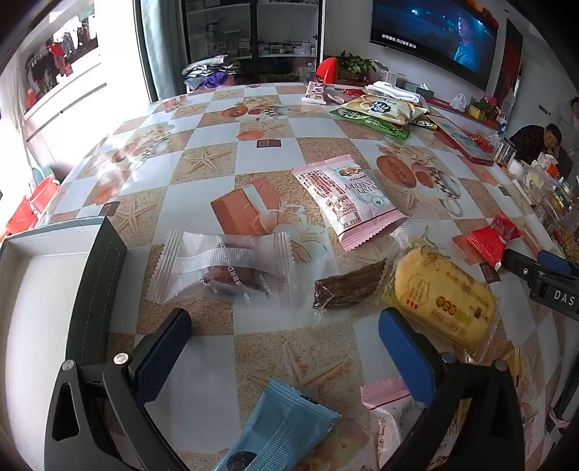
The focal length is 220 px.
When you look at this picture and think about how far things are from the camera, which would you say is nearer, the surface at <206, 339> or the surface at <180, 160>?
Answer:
The surface at <206, 339>
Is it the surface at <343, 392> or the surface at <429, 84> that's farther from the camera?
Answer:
The surface at <429, 84>
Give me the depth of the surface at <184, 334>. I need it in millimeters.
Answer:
100 mm
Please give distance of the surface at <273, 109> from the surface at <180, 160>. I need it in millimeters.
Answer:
174 mm
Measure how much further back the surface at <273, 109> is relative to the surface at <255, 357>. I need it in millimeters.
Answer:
187 mm
